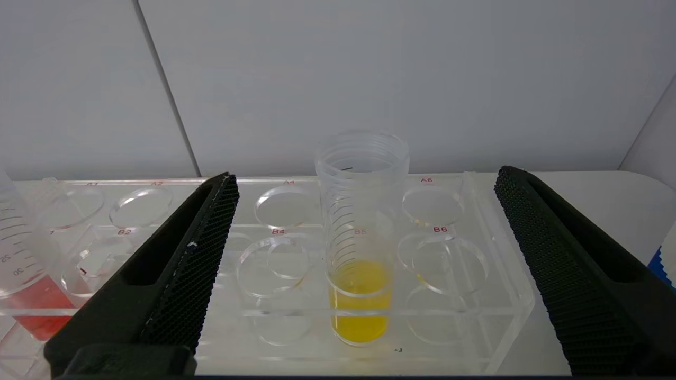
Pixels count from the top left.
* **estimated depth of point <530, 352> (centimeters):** 18.0
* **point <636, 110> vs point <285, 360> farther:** point <636, 110>
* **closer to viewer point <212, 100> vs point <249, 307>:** point <249, 307>
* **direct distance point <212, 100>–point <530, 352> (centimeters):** 27.6
